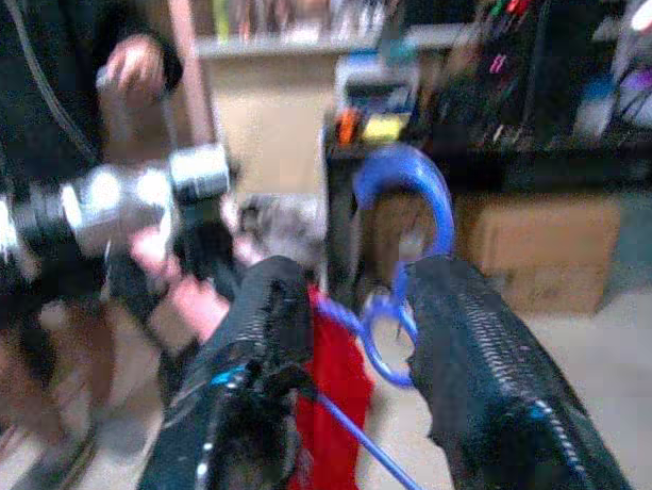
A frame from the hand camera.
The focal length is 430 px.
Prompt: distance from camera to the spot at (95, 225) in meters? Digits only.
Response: 0.418

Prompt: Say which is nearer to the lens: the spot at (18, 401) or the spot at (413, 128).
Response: spot at (18, 401)

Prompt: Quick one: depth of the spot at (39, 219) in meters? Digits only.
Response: 0.403

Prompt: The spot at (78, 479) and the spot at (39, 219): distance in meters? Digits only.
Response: 1.023

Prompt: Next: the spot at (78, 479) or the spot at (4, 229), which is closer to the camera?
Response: spot at (4, 229)

